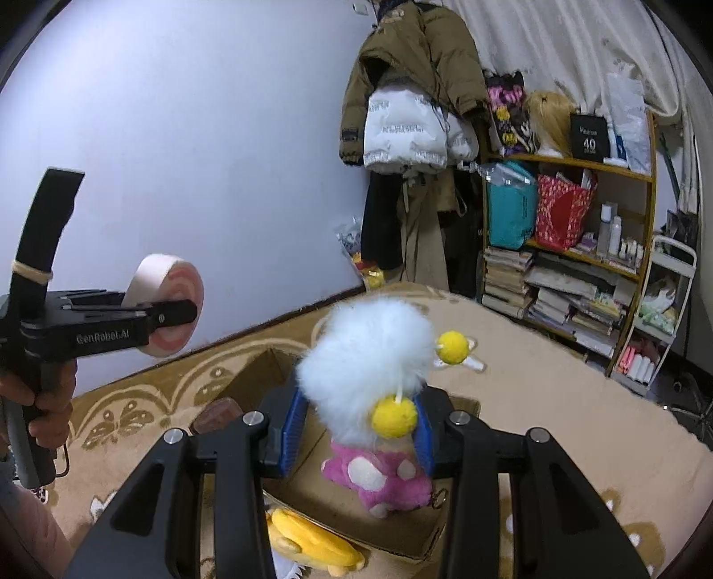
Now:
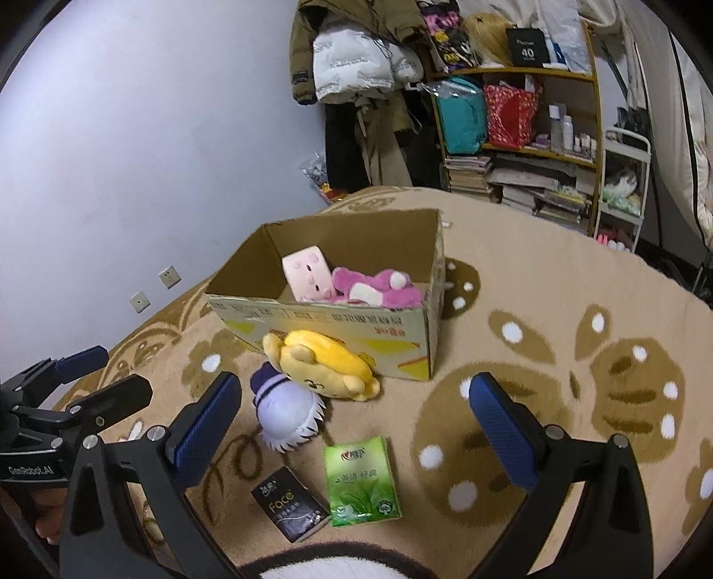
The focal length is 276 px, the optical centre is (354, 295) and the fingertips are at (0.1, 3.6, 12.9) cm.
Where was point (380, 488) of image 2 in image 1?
out of view
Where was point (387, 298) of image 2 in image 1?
[389, 486]
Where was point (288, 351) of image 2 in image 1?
[275, 536]
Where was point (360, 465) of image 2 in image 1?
out of view
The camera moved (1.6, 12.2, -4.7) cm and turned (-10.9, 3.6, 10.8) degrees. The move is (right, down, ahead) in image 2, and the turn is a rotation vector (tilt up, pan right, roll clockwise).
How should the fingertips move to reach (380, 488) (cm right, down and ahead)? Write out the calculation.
Match in image 1: out of view, so can't triangulate
Depth ≈ 17.4 cm
Right of the camera ≈ 2.0 cm
Down from the camera ≈ 14.8 cm
From the fingertips = (right, down, depth) − fingertips = (2.0, 14.8, 17.4) − (0.1, 3.6, 12.9) = (1.9, 11.2, 4.5) cm
If I closed now, would that point be between the fingertips? no
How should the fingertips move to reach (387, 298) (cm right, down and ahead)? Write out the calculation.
Match in image 1: (389, 486)
Lens distortion: too large to triangulate
Depth ≈ 28.6 cm
Right of the camera = (x − centre x) × depth ÷ focal length = (387 − 354) × 28.6 ÷ 276 = 3.4 cm
Down from the camera = (y − centre y) × depth ÷ focal length = (298 − 295) × 28.6 ÷ 276 = 0.3 cm
From the fingertips = (right, down, depth) − fingertips = (3.4, 0.3, 28.6) − (0.1, 3.6, 12.9) = (3.3, -3.3, 15.7) cm
If I closed now, would that point be between the fingertips? no
